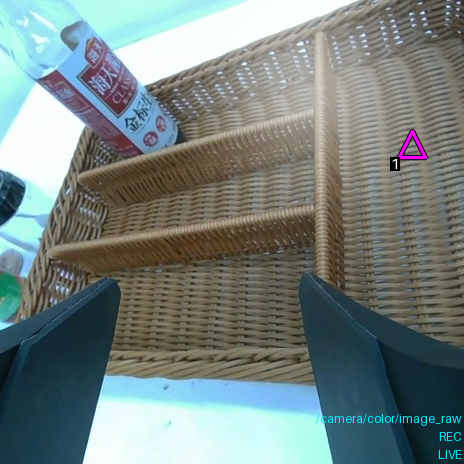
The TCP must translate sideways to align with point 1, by 14.9 cm right.
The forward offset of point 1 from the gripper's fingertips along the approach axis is 15.2 cm.
